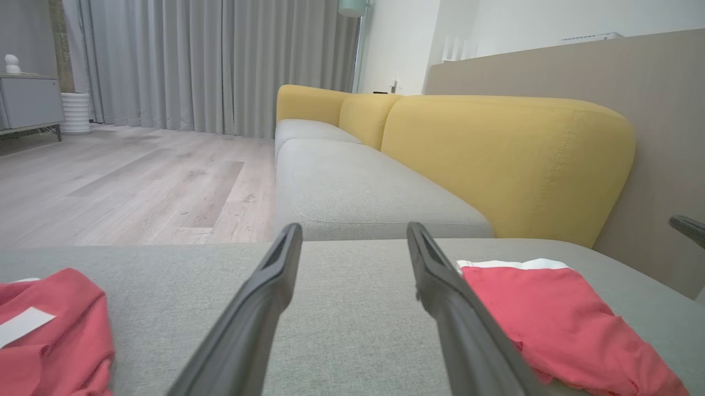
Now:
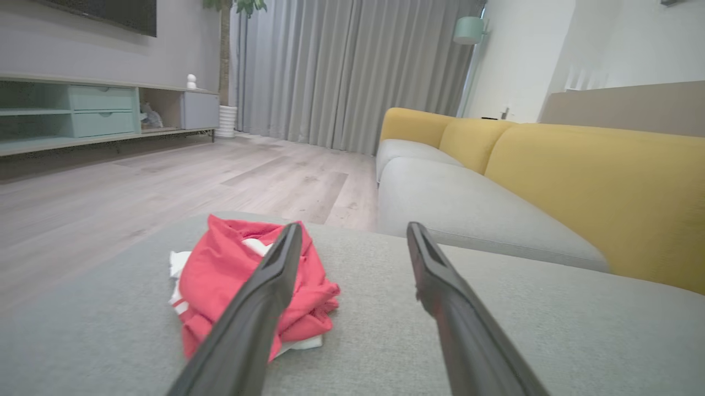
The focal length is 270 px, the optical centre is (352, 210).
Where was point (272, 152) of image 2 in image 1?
[144, 145]
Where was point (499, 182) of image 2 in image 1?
[394, 155]
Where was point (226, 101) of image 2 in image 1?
[71, 87]
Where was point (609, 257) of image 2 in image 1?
[491, 218]
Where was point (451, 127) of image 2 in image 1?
[347, 104]
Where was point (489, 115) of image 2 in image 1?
[380, 89]
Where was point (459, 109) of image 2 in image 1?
[353, 84]
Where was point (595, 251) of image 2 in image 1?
[478, 215]
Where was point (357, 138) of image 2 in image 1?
[252, 120]
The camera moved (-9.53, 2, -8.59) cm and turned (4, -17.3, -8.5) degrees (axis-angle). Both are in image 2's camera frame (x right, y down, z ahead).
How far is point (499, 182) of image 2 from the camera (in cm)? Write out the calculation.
Same point in image 1: (394, 155)
Lens distortion: small
With the camera's turn undone = (394, 155) rotated by (-4, 17.3, 8.5) degrees = (491, 184)
Disparity in x = 491 − 499 = -8 px, too small to triangulate
Estimated depth ≈ 141.5 cm
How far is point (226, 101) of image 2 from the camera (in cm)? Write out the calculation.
Same point in image 1: (71, 87)
Lens distortion: too large to triangulate
Estimated depth ≈ 298.7 cm
